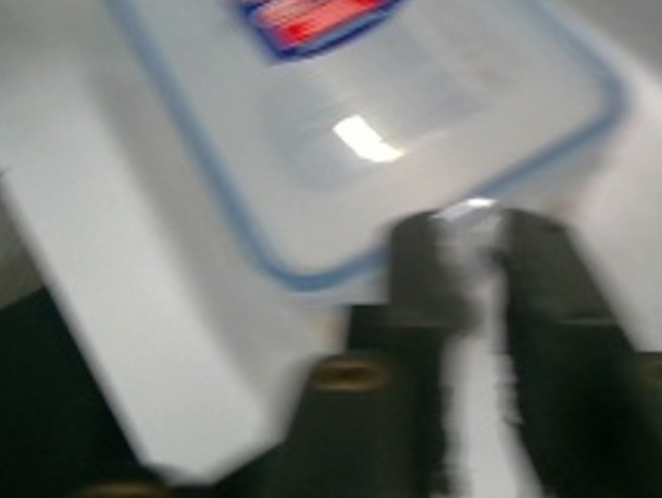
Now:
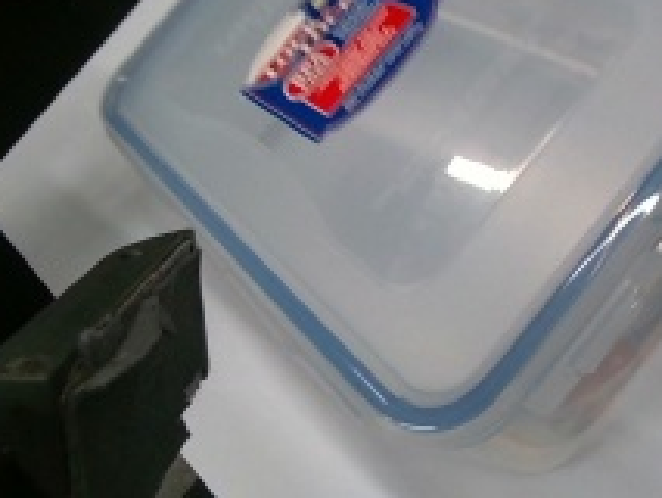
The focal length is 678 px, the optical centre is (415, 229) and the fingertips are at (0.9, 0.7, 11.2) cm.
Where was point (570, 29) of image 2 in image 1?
[482, 65]
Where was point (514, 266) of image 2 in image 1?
[380, 208]
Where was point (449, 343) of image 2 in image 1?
[317, 239]
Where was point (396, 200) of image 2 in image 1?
[316, 132]
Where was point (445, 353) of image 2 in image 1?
[313, 244]
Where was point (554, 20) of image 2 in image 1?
[476, 54]
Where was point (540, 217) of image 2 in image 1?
[409, 185]
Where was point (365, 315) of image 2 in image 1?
[264, 199]
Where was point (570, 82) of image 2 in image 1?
[464, 100]
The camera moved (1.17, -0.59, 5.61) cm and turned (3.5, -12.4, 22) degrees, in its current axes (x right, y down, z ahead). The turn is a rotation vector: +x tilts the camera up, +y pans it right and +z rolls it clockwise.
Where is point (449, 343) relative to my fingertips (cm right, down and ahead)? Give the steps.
Match in image 1: (317, 239)
Lens distortion: small
With the camera's turn undone = (317, 239) rotated by (-3.5, 12.4, -22) degrees = (480, 288)
Parallax in y = 288 - 343 = -55 px
Pixels from centre = 288 - 229 = 59 px
Depth = (focal length · move down - pixels from centre · move ahead) / parallax = (678 · (-0.59) - 59 · 5.61) / (-55) = (-400.02 - 330.99) / (-55) = -731.01 / (-55) = 13.3 cm
Right of the camera = (x - centre x) · depth / focal length = (449 - 415) · 13.3 / 678 = 0.7 cm
Down from the camera = (y - centre y) · depth / focal length = (343 - 229) · 13.3 / 678 = 2.2 cm
Offset = (right, down, depth) - fingertips = (0.7, 2.2, 13.3) - (0.9, 0.7, 11.2) = (-0.2, 1.5, 2.1) cm
Is that point where the fingertips would close? no
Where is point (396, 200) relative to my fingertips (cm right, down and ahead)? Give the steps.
Match in image 1: (316, 132)
Lens distortion: small
With the camera's turn undone = (316, 132) rotated by (-3.5, 12.4, -22) degrees = (439, 190)
Parallax in x = 439 - 396 = 43 px
Pixels from centre = 439 - 415 = 24 px
Depth = (focal length · move right - pixels from centre · move ahead) / parallax = (678 · 1.17 - 24 · 5.61) / 43 = (793.26 - 134.64) / 43 = 658.62 / 43 = 15.3 cm
Right of the camera = (x - centre x) · depth / focal length = (396 - 415) · 15.3 / 678 = -0.4 cm
Down from the camera = (y - centre y) · depth / focal length = (200 - 229) · 15.3 / 678 = -0.7 cm
Offset = (right, down, depth) - fingertips = (-0.4, -0.7, 15.3) - (0.9, 0.7, 11.2) = (-1.3, -1.4, 4.1) cm
Is that point where the fingertips would close? no
